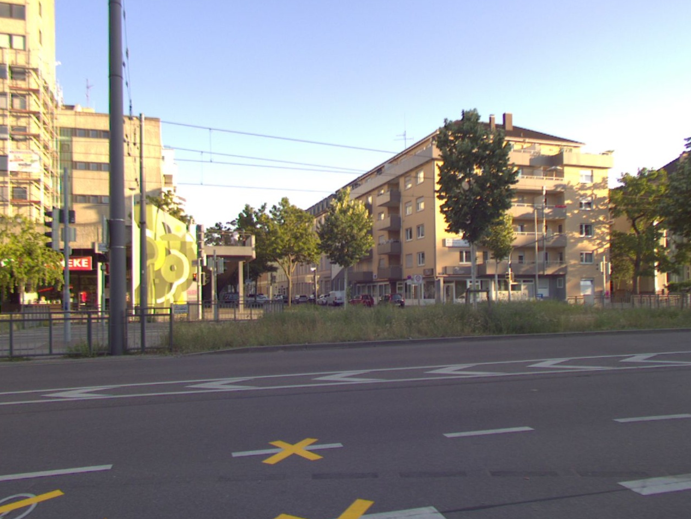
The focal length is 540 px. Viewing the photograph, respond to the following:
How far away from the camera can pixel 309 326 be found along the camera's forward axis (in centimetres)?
1375

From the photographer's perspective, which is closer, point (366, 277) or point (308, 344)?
point (308, 344)

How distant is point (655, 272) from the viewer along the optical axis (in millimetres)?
61527

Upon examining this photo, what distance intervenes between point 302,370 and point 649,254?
5749 centimetres

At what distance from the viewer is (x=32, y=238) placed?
34.9 m

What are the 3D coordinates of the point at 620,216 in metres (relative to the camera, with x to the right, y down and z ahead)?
(32.80, -4.87, 65.69)

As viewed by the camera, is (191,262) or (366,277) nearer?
(191,262)

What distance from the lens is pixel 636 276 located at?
56.7 m

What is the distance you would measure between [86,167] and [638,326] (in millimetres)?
58116

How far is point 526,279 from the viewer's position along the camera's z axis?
56.2 metres

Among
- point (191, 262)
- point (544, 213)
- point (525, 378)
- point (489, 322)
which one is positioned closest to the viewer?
point (525, 378)

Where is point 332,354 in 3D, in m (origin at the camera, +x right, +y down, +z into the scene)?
(-0.26, 1.92, 11.33)

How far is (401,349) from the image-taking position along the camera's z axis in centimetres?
1198

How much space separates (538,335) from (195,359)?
335 inches

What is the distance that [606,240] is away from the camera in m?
57.7

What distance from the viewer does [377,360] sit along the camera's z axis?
10527mm

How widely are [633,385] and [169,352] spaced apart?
28.6 ft

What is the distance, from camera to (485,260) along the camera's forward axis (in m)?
55.0

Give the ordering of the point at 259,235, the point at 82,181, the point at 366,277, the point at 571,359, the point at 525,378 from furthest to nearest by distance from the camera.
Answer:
the point at 366,277, the point at 82,181, the point at 259,235, the point at 571,359, the point at 525,378

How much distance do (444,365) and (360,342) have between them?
323 centimetres

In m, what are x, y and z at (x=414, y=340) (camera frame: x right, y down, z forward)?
(1.64, 1.87, 12.85)

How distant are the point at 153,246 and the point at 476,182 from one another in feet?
104

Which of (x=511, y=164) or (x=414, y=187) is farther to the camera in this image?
(x=414, y=187)
